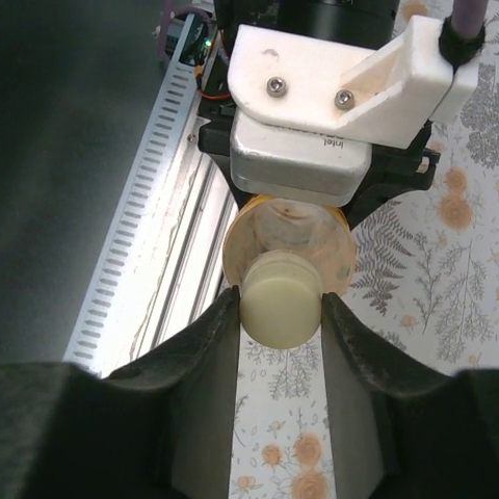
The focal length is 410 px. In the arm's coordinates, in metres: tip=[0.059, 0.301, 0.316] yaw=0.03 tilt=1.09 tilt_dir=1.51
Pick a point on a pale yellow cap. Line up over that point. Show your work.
Pale yellow cap: at (281, 290)
Where the gripper would land: (282, 300)
Error right in the picture ≈ -0.002 m
Error up in the picture ≈ 0.002 m
Picture right, in the arm's axes = (cos(yaw), sin(yaw)) = (cos(0.03), sin(0.03)) = (1.000, 0.030)
Picture up, in the arm's axes = (-sin(yaw), cos(yaw)) = (-0.030, 1.000)
Move = error right × picture right + error up × picture up = -0.002 × (1.000, 0.030) + 0.002 × (-0.030, 1.000) = (-0.002, 0.002) m
Target = tip + move = (0.059, 0.301) + (-0.002, 0.002) = (0.057, 0.303) m
Distance to move = √((-0.002)² + 0.002²) = 0.003 m
Lined up already (within 0.02 m)? 0.003 < 0.02, so yes
